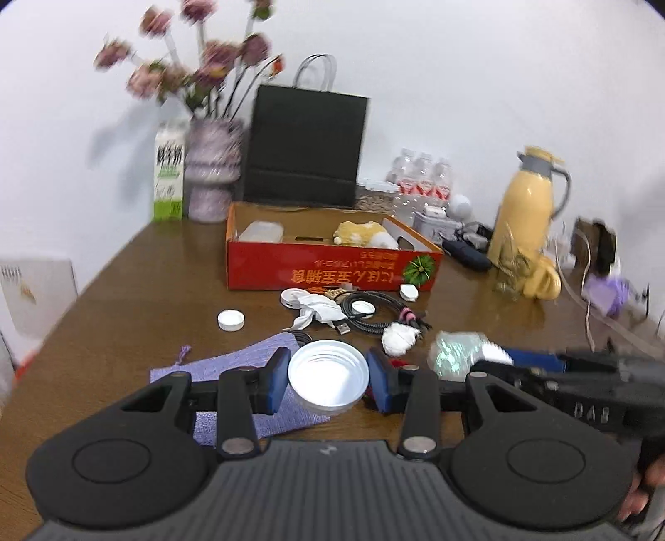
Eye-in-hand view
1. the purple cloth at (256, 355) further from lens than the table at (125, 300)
no
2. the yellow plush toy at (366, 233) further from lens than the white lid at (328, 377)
yes
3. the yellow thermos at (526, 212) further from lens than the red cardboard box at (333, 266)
yes
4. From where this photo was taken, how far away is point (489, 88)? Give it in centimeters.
73.2cm
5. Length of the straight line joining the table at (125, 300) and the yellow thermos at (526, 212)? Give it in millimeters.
790mm
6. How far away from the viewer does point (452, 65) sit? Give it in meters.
0.689m
